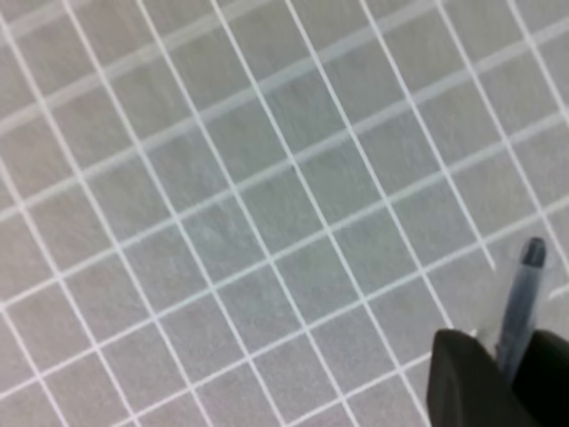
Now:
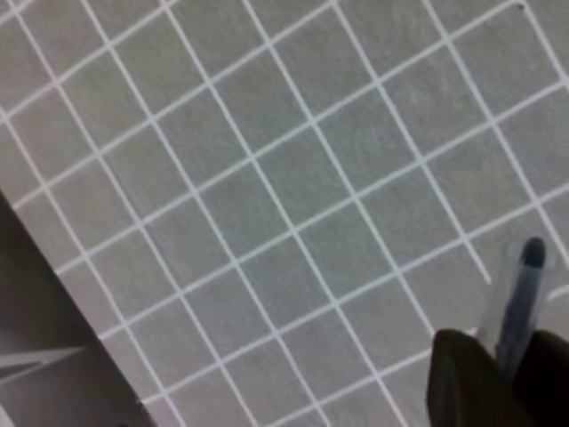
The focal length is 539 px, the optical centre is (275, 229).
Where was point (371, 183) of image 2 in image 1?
[169, 306]
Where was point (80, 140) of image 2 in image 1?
out of view
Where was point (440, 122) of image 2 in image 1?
[228, 256]
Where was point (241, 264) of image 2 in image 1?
[45, 377]
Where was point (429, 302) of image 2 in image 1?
[218, 413]
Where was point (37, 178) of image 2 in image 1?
out of view
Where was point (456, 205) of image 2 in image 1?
[241, 328]
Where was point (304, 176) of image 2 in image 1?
[109, 297]
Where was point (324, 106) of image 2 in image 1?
[129, 236]
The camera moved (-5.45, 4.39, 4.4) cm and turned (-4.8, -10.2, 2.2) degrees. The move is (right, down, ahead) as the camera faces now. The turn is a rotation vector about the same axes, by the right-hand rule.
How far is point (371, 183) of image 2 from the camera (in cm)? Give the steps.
Same point in image 1: (169, 306)
Lens distortion: small
With the camera's turn undone = (169, 306) rotated by (4.8, 10.2, -2.2) degrees = (269, 261)
Disparity in x = 269 - 371 = -102 px
Pixels from centre = 269 - 275 = -6 px
Depth = (focal length · move right - pixels from centre · move ahead) / disparity = (539 · (-5.45) - (-6) · 4.4) / (-102) = (-2937.55 - (-26.4)) / (-102) = -2911.15 / (-102) = 28.5 cm
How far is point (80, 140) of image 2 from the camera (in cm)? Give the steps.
Same point in image 1: out of view, so can't triangulate
Depth ≈ 31.4 cm
